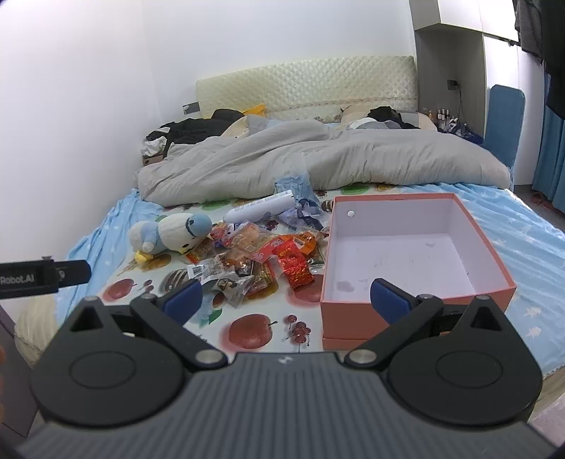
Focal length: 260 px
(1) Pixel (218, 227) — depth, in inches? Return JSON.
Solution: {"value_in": 28.5}
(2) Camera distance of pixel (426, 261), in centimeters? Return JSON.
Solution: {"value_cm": 53.2}
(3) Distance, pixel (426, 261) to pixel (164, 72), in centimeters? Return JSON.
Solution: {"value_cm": 251.4}
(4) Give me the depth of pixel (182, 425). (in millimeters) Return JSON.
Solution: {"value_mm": 33}
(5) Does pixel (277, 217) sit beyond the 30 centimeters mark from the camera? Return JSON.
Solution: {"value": true}
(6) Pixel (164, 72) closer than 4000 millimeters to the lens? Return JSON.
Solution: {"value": true}
